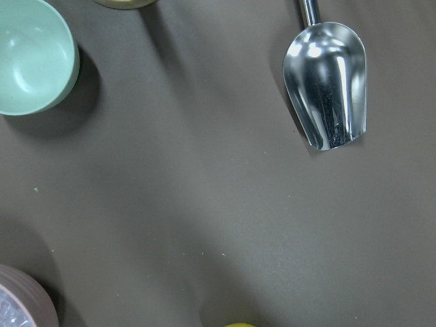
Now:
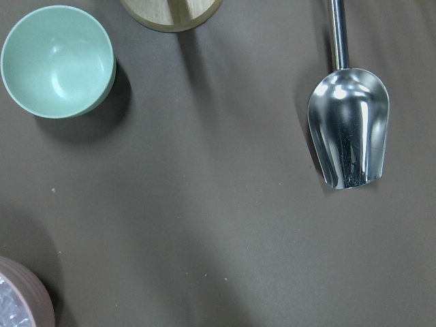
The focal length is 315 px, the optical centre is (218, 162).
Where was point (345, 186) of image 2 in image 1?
[331, 146]
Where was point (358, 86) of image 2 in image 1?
[332, 41]
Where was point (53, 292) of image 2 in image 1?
[52, 291]
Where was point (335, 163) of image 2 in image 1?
[318, 125]
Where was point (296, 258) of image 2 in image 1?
[289, 224]
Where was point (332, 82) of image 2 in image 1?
[306, 40]
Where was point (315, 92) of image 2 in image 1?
[289, 54]
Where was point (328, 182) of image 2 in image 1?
[312, 145]
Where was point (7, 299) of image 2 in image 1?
[4, 304]
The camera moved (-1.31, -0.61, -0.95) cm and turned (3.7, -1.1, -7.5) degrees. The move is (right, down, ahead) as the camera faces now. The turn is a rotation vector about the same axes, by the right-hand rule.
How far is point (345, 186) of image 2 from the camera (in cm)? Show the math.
Same point in image 1: (331, 146)
Lens distortion: small
With the camera's turn undone = (331, 146) rotated by (-3.7, 1.1, 7.5) degrees = (338, 182)
Shift in x = 338 - 345 = -7 px, too small to triangulate
Depth ≈ 39.5 cm
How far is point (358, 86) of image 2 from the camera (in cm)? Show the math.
Same point in image 1: (332, 41)
Lens distortion: small
With the camera's turn undone = (332, 41) rotated by (-3.7, 1.1, 7.5) degrees = (350, 79)
Shift in x = 350 - 358 = -8 px, too small to triangulate
Depth ≈ 37.0 cm
